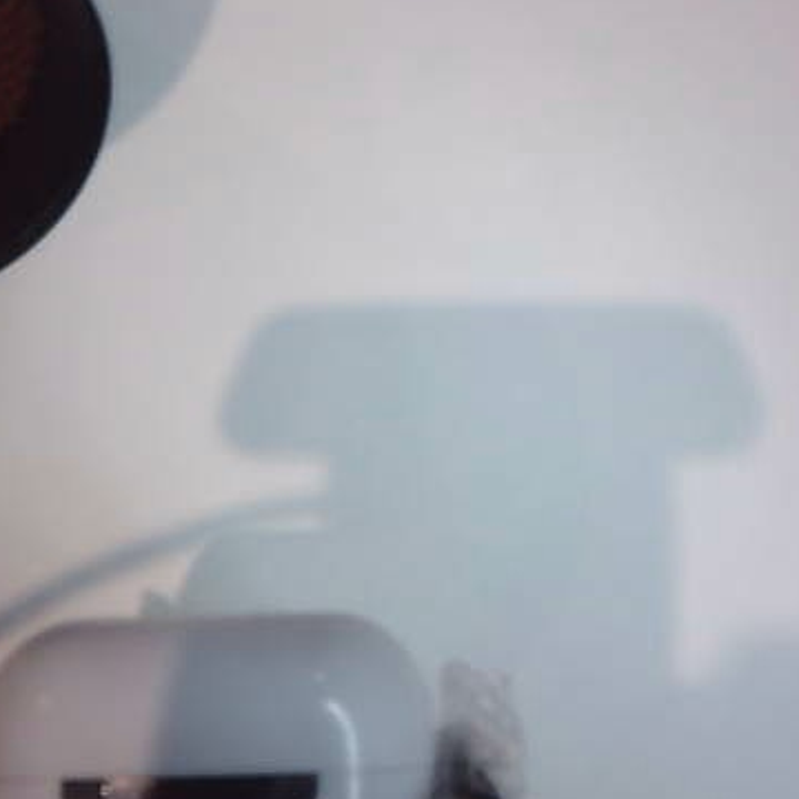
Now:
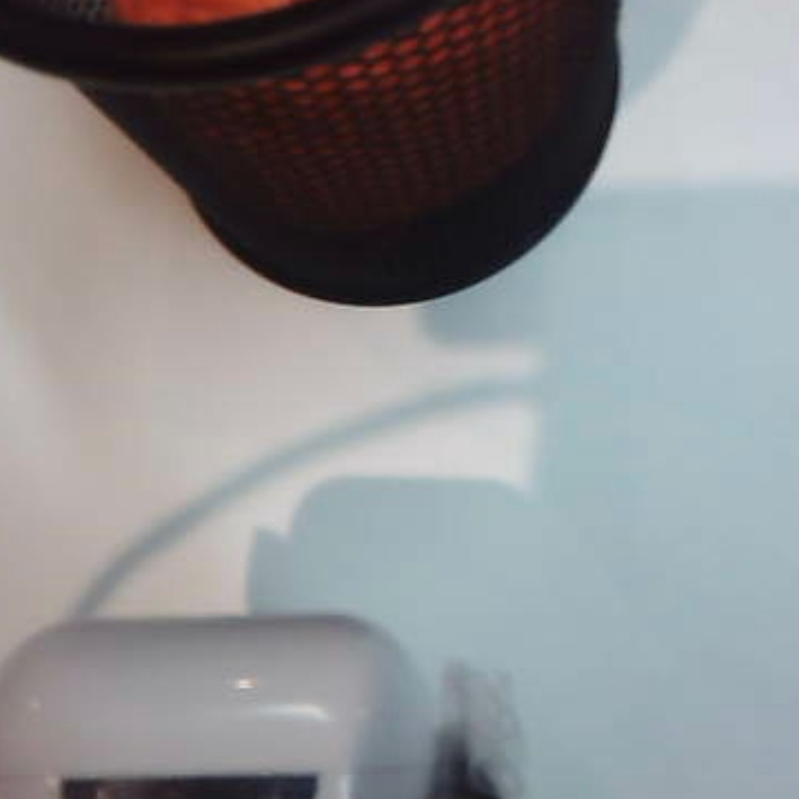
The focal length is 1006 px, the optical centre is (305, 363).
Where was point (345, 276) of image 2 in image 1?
out of view
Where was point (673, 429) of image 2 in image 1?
[121, 456]
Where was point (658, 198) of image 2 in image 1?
[138, 234]
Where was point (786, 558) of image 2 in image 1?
[205, 585]
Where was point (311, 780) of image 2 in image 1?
moved
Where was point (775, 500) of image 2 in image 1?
[203, 529]
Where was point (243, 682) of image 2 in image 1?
moved
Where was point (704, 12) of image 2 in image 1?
[203, 67]
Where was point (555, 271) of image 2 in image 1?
[34, 296]
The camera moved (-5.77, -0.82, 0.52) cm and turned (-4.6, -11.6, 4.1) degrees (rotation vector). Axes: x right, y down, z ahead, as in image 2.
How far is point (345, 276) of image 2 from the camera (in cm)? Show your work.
Match in image 1: out of view, so can't triangulate
Depth ≈ 18.0 cm
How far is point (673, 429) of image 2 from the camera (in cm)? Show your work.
Match in image 1: (121, 456)
Lens distortion: small
With the camera's turn undone = (121, 456) rotated by (4.6, 11.6, -4.1) degrees = (331, 379)
Shift in x = 331 - 673 = -342 px
Pixels from centre = 331 - 305 = 26 px
Depth = (focal length × move right - pixels from centre × move ahead) / shift = (1006 × (-5.77) - 26 × 0.52) / (-342) = (-5804.62 - 13.52) / (-342) = -5818.14 / (-342) = 17.0 cm
